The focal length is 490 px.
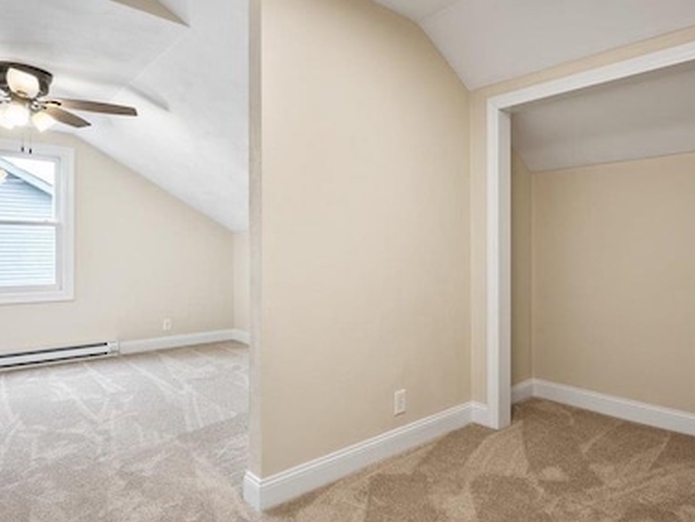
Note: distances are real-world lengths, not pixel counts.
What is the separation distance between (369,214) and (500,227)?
90 cm

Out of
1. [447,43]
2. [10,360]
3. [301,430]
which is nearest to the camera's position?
[301,430]

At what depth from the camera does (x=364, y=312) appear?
2.62 m

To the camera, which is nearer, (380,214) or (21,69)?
(380,214)

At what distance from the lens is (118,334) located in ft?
19.3

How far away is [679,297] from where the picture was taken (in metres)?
2.76

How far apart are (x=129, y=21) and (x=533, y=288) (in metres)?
3.15

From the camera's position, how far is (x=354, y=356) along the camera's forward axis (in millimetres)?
2588

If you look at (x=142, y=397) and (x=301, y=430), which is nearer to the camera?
(x=301, y=430)

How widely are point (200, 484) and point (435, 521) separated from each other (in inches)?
47.9

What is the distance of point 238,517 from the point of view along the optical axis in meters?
2.24

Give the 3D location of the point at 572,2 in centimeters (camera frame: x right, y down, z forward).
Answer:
(112, -128, 223)

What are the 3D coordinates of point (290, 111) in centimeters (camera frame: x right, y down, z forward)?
(-25, -70, 233)

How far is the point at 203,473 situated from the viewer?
2.72 metres

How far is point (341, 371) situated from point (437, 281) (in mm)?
830

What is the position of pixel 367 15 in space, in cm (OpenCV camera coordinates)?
(13, -133, 262)

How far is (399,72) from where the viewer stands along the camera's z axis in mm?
2749

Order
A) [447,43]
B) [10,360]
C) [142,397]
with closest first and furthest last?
[447,43], [142,397], [10,360]

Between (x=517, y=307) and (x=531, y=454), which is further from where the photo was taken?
(x=517, y=307)

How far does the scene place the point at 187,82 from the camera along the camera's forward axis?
353 cm

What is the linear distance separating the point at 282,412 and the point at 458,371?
1229 mm

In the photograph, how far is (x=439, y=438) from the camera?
9.56ft

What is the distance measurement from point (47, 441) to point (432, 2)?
11.4ft
